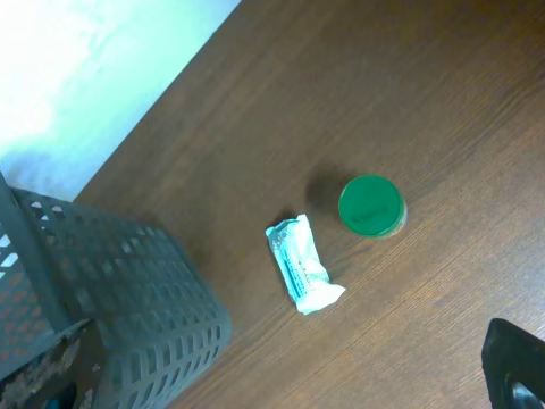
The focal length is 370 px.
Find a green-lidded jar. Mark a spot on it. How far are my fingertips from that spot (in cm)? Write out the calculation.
Where the fingertips would meet: at (295, 338), depth ≈ 9.5 cm
Green-lidded jar: at (371, 206), depth ≈ 39.0 cm
Forward = object depth − fingertip depth = 39.0 − 9.5 = 29.5 cm
Right of the fingertips ≈ 8.0 cm
Down from the fingertips ≈ -3.2 cm
Straight-line distance = √(forward² + right² + down²) = √(29.5² + 8.0² + (-3.2)²) = 30.7 cm
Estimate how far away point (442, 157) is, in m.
0.451
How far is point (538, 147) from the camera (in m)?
0.416
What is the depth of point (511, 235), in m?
0.414
